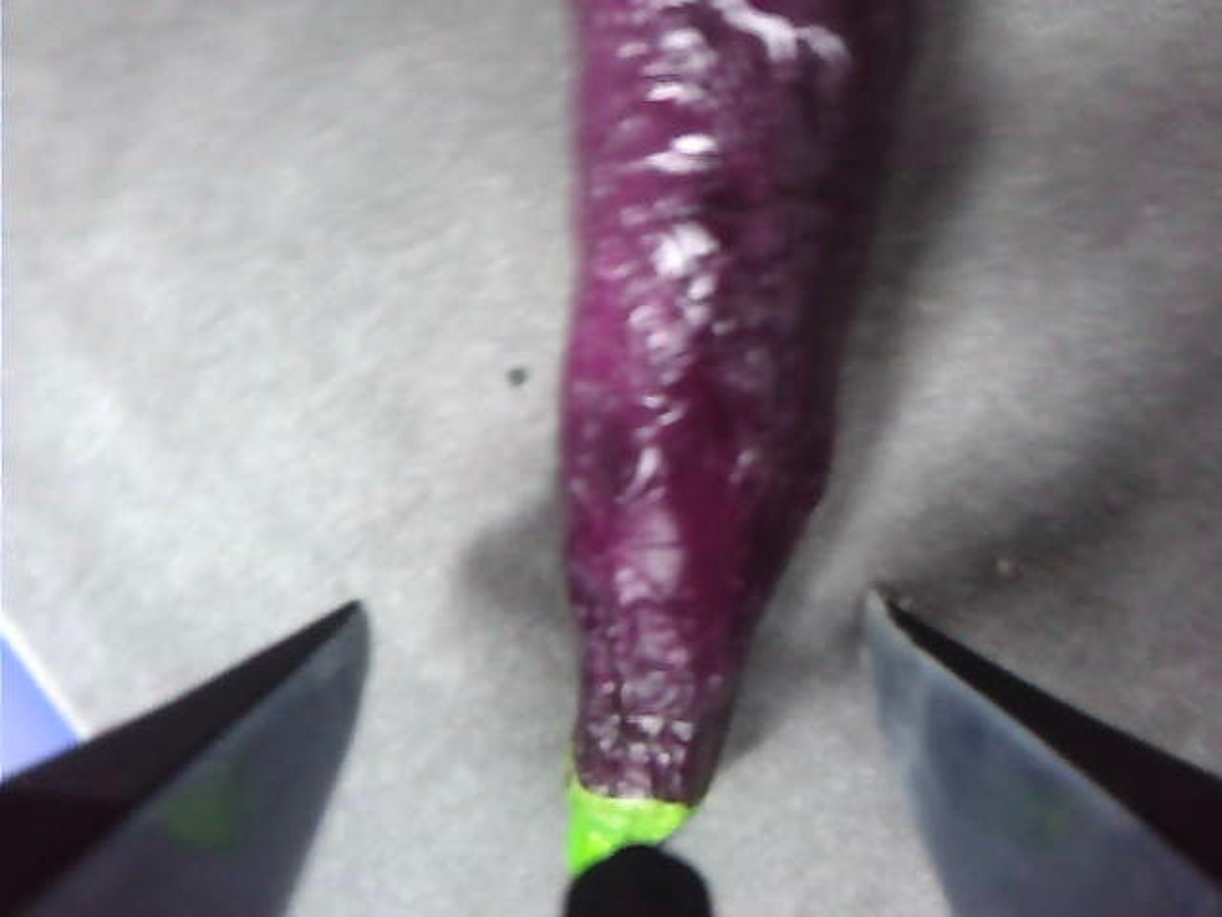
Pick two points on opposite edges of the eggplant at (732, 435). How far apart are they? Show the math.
True span ≈ 3.5 cm
Edges: (561, 430), (830, 438)
Span in the image = √((830 − 561)² + (438 − 430)²) = 269 px
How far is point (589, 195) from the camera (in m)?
0.100
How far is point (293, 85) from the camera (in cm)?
13.8
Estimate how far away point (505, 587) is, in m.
0.143
